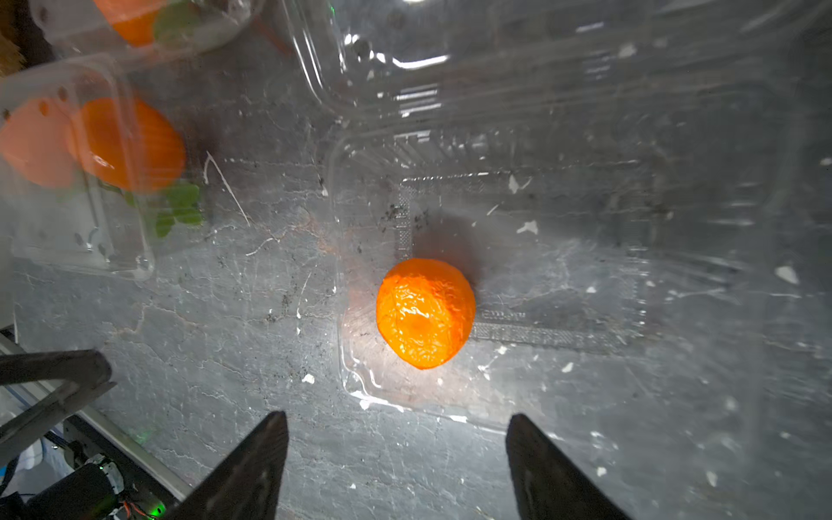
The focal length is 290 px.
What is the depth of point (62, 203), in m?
0.184
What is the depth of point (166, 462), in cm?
32.1
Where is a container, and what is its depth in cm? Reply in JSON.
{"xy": [99, 192], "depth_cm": 17.9}
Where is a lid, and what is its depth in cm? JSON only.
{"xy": [405, 58], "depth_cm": 17.7}
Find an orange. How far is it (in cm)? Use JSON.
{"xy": [426, 306], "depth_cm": 15.1}
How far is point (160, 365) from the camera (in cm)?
30.1
